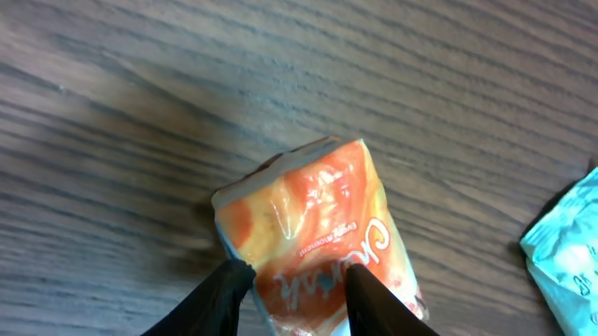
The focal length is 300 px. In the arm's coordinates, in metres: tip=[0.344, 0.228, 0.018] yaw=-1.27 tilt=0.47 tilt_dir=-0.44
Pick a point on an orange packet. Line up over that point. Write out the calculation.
Orange packet: pixel (304, 219)
Spot straight below the gripper: (295, 278)
Gap right in the picture ~ 0.003 m
Gap up in the picture ~ 0.019 m
Picture right, in the arm's axes = (cos(yaw), sin(yaw)) = (cos(-1.27), sin(-1.27)) = (0.296, -0.955)
Picture up, in the arm's axes = (-sin(yaw), cos(yaw)) = (0.955, 0.296)
Move = gap right * picture right + gap up * picture up = 0.003 * (0.296, -0.955) + 0.019 * (0.955, 0.296) = (0.019, 0.003) m
Goal = tip + move = (0.344, 0.228) + (0.019, 0.003) = (0.363, 0.231) m
Length of the move = sqrt(0.019**2 + 0.003**2) = 0.019 m
Lined up before the move (within 0.02 m)? 0.019 < 0.02, so yes
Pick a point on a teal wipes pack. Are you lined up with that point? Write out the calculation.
Teal wipes pack: pixel (559, 243)
Spot straight below the gripper: (295, 278)
Gap right in the picture ~ 0.140 m
Gap up in the picture ~ -0.006 m, ignoring height (the point only appears above the landing spot because of the viewpoint)
Picture right, in the arm's axes = (cos(yaw), sin(yaw)) = (cos(-1.27), sin(-1.27)) = (0.296, -0.955)
Picture up, in the arm's axes = (-sin(yaw), cos(yaw)) = (0.955, 0.296)
Move = gap right * picture right + gap up * picture up = 0.140 * (0.296, -0.955) + (-0.006) * (0.955, 0.296) = (0.036, -0.135) m
Goal = tip + move = (0.344, 0.228) + (0.036, -0.135) = (0.380, 0.093) m
Length of the move = sqrt(0.036**2 + (-0.135)**2) = 0.140 m
Lined up (within 0.02 m)? 0.140 >= 0.02, so no
